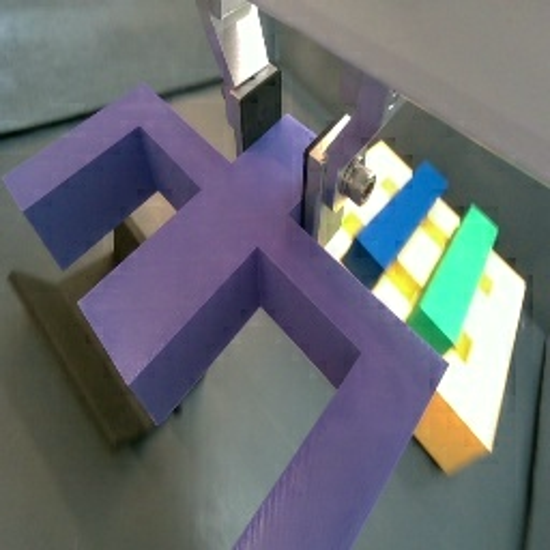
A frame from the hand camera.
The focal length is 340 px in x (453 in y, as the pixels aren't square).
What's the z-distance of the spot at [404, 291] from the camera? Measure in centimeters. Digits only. 33.7
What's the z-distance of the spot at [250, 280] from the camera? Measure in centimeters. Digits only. 11.8
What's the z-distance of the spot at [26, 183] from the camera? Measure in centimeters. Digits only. 12.7
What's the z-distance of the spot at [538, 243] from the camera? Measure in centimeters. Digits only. 45.4
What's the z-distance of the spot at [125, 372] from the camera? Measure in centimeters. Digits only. 9.3
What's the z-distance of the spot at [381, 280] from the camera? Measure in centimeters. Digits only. 32.8
